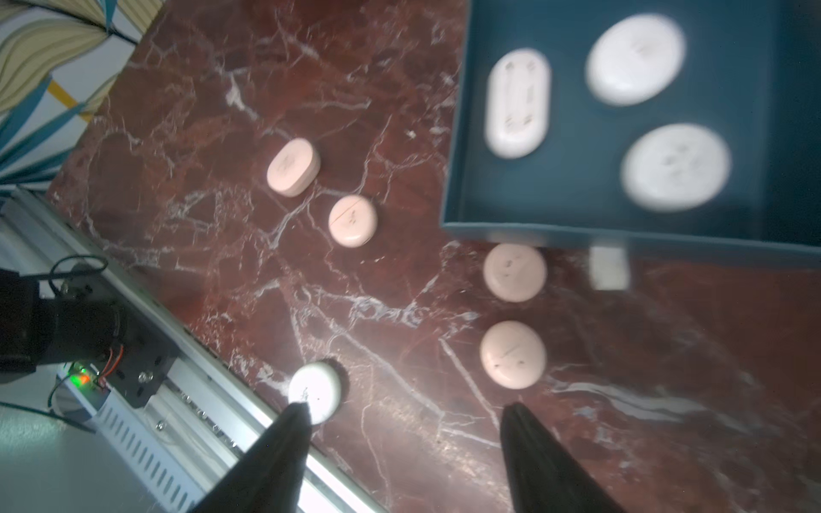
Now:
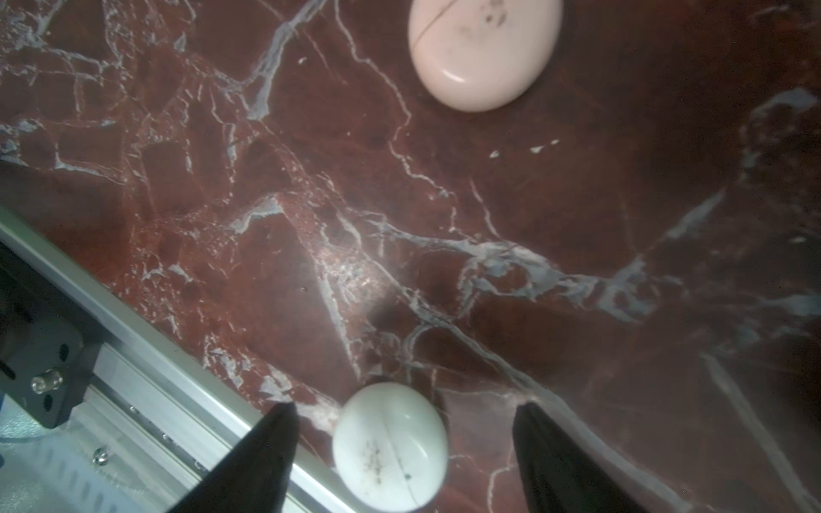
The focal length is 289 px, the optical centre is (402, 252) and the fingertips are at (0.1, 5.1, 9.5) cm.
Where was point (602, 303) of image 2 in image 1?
[402, 320]
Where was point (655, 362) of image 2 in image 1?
[423, 344]
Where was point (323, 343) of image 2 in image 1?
[290, 347]
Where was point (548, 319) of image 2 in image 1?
[383, 328]
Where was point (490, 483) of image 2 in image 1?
[362, 414]
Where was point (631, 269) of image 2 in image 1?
[411, 305]
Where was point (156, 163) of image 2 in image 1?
[225, 266]
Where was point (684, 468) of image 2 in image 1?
[439, 394]
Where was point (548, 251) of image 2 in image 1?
[382, 299]
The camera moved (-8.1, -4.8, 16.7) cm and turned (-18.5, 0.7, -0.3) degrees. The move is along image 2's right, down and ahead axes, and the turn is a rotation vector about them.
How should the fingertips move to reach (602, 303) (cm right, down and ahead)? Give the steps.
Match in image 1: (402, 320)
Lens distortion: small
Corrected for the turn = (402, 320) rotated by (18.5, -0.7, 0.3) degrees = (398, 225)
Shift in x = 398 - 602 = -204 px
Pixels from centre = 398 - 402 = -4 px
Depth = (focal length * move right - pixels from centre * move ahead) / shift = (289 * (-8.1) - (-4) * 16.7) / (-204) = (-2340.9 - (-66.8)) / (-204) = -2274.1 / (-204) = 11.1 cm
Right of the camera: about 7.7 cm
Down from the camera: about 1.8 cm
From the fingertips = (right, down, depth) - fingertips = (7.7, 1.8, 11.1) - (0.1, 5.1, 9.5) = (7.6, -3.3, 1.6) cm
Is that point where the fingertips would close? no
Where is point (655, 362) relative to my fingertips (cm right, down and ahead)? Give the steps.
Match in image 1: (423, 344)
Lens distortion: small
Corrected for the turn = (423, 344) rotated by (18.5, -0.7, 0.3) degrees = (418, 248)
Shift in x = 418 - 655 = -237 px
Pixels from centre = 418 - 402 = 16 px
Depth = (focal length * move right - pixels from centre * move ahead) / shift = (289 * (-8.1) - 16 * 16.7) / (-237) = (-2340.9 - 267.2) / (-237) = -2608.1 / (-237) = 11.0 cm
Right of the camera: about 9.7 cm
Down from the camera: about 3.9 cm
From the fingertips = (right, down, depth) - fingertips = (9.7, 3.9, 11.0) - (0.1, 5.1, 9.5) = (9.6, -1.2, 1.5) cm
Is that point where the fingertips would close? no
